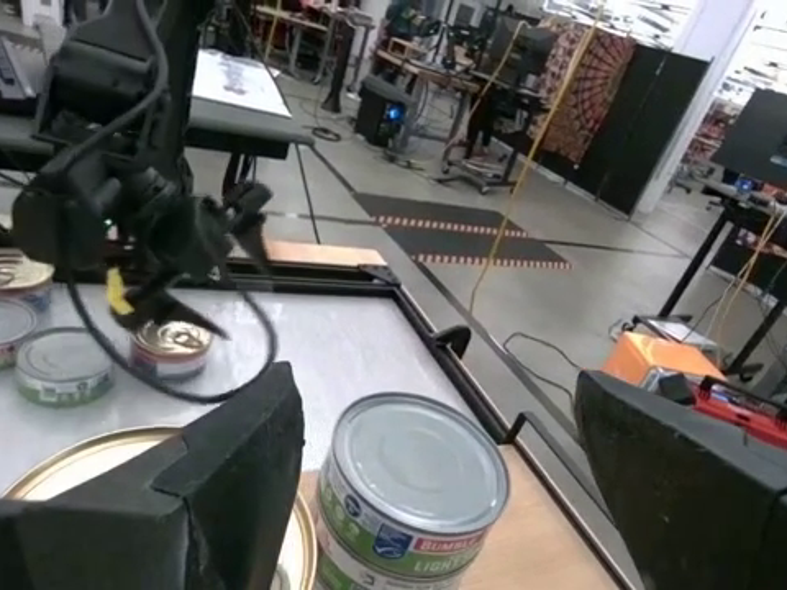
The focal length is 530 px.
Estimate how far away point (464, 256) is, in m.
3.71
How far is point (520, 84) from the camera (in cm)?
492.4
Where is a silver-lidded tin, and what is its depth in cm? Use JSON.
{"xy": [64, 366], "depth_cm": 51.6}
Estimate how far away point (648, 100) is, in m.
5.66
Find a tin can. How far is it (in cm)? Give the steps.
Pixel: (413, 485)
Endpoints: (326, 459), (497, 516)
Size in the image = √((497 − 326)² + (516 − 459)²) = 180 px
Real size ≈ 7.8 cm
Depth = focal length × real size / size in the image = 530 × 7.8 / 180 = 23.0 cm
